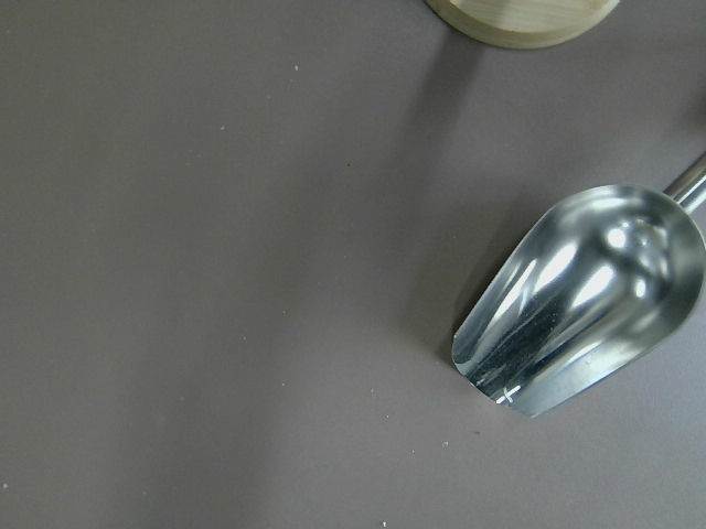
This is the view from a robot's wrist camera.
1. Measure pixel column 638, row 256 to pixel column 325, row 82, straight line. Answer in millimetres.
208 millimetres
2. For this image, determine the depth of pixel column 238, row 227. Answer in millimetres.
308 millimetres
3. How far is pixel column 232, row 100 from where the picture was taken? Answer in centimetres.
30.6 centimetres
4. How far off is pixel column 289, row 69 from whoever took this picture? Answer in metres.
0.307 metres
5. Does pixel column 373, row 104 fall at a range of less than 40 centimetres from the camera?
Yes
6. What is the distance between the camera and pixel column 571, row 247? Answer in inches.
11.3 inches
